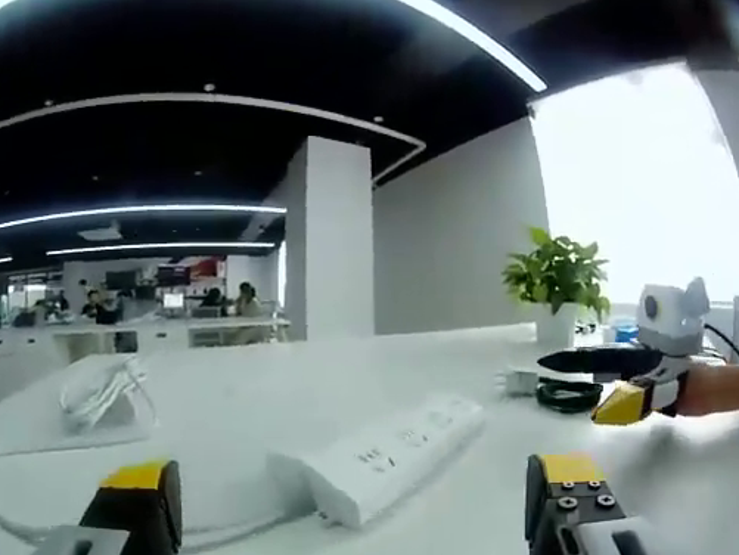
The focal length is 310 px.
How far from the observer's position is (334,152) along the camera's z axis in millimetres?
3000

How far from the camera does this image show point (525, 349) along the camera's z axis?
2.413 feet

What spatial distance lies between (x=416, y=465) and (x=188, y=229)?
5.29 meters

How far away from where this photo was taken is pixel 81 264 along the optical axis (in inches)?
134.82

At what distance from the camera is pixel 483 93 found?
2.29m

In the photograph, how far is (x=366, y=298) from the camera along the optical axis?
310.6 centimetres

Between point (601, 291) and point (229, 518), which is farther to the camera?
point (601, 291)

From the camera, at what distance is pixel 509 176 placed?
2379mm

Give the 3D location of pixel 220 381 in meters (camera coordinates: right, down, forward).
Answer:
(-0.245, 0.167, 0.452)

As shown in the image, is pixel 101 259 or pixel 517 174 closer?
pixel 517 174

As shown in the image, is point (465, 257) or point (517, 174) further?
point (465, 257)

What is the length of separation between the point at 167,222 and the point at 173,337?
3286mm

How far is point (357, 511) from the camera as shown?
0.464 feet

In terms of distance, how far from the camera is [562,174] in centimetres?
199.0

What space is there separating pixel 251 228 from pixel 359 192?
2.48 m

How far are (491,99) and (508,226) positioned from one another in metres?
1.19

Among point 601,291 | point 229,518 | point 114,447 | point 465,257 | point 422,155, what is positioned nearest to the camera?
point 229,518

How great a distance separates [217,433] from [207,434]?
11mm

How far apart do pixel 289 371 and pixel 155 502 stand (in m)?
0.52

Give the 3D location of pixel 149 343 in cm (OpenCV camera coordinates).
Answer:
(-159.7, 43.2, 182.9)

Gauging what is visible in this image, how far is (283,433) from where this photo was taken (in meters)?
0.27

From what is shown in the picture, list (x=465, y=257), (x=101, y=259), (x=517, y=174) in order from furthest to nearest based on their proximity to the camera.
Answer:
1. (x=101, y=259)
2. (x=465, y=257)
3. (x=517, y=174)

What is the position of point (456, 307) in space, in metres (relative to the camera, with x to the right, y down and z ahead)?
(0.802, 0.264, 2.791)
